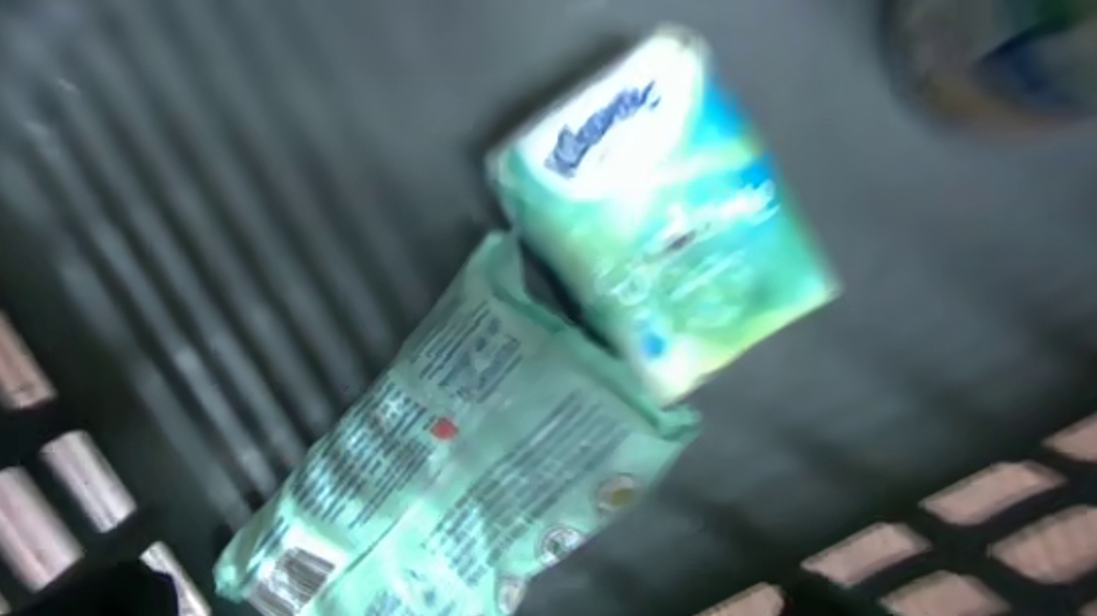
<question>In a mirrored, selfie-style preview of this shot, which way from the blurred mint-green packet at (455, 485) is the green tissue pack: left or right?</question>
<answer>left</answer>
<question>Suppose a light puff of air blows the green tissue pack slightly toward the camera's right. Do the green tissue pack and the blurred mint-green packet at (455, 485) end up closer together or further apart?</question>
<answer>further apart</answer>
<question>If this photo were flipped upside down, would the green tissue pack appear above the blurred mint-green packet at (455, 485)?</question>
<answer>no</answer>
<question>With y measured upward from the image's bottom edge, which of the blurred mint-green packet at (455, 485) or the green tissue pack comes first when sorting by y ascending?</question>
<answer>the blurred mint-green packet</answer>
